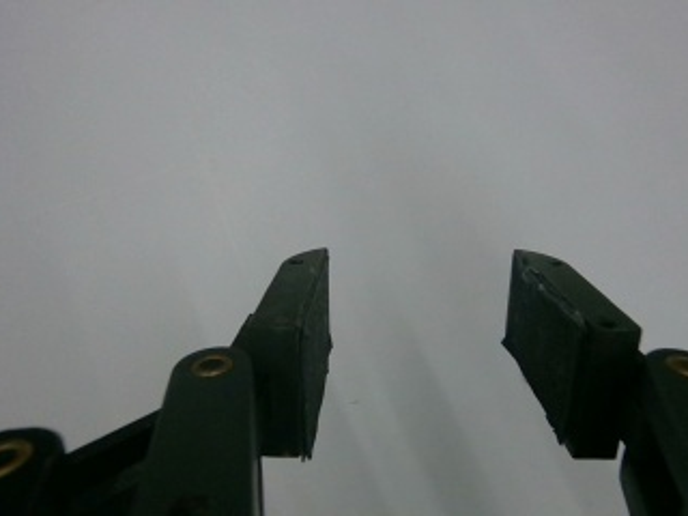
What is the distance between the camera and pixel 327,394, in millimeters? About 178 mm
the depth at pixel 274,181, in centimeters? About 20.6 cm
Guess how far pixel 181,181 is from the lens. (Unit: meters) About 0.204 m
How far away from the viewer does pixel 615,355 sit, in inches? About 2.8 in
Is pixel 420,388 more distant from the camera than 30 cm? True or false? False
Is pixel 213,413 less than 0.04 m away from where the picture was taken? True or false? False
